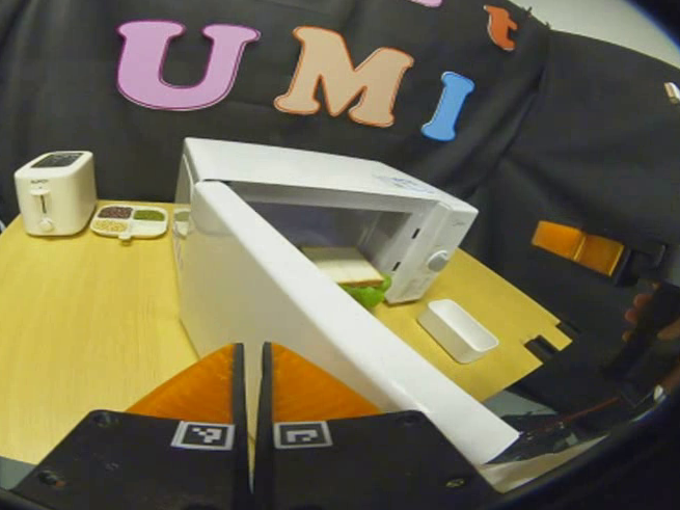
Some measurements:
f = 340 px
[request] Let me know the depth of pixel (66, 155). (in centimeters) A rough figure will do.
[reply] Roughly 47 cm.
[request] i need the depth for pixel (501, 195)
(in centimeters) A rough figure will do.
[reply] Roughly 104 cm.
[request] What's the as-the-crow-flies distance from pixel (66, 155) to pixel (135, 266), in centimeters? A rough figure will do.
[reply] Roughly 32 cm.
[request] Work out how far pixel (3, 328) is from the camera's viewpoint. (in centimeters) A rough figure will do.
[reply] Roughly 25 cm.
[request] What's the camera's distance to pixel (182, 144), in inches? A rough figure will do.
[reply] Roughly 26 in.
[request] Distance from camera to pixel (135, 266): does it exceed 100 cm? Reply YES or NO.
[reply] NO.
